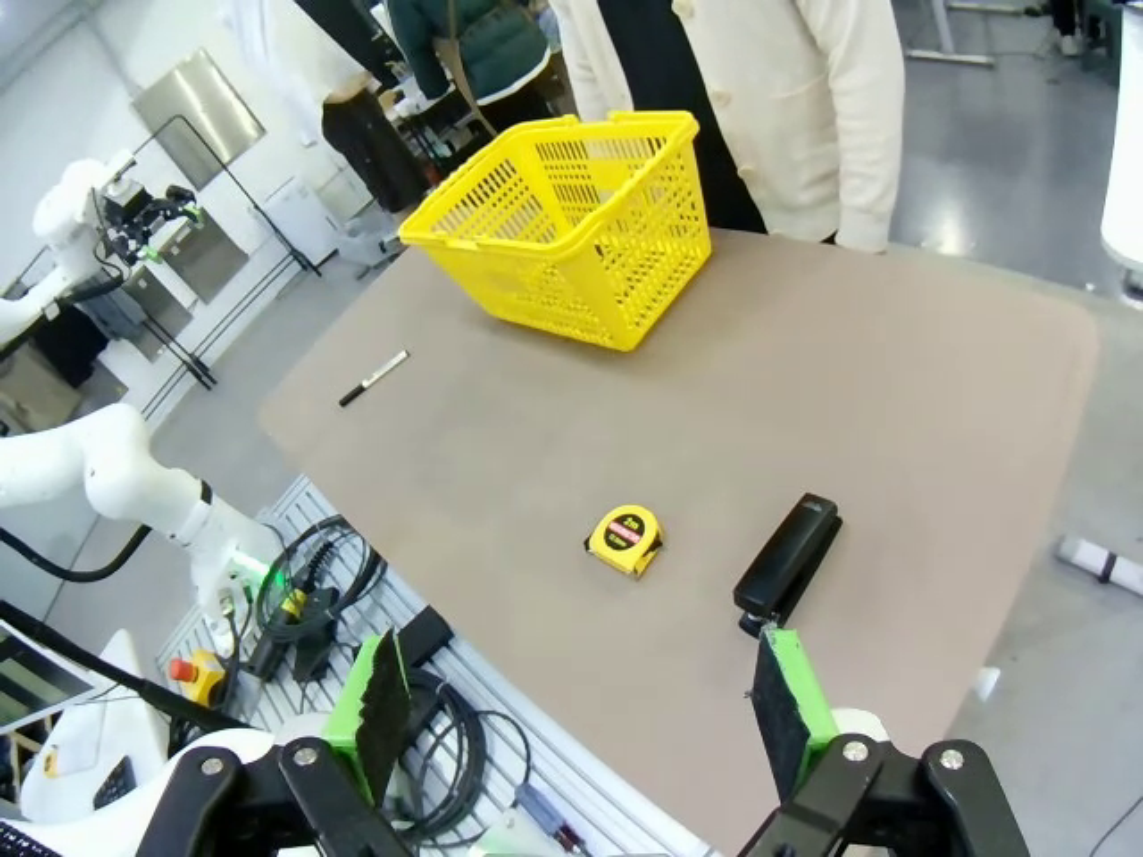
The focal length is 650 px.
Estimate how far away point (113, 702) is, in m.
0.949
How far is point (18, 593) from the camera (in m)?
3.315
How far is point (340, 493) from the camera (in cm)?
84.6
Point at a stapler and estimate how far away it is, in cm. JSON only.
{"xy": [788, 556], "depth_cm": 46.3}
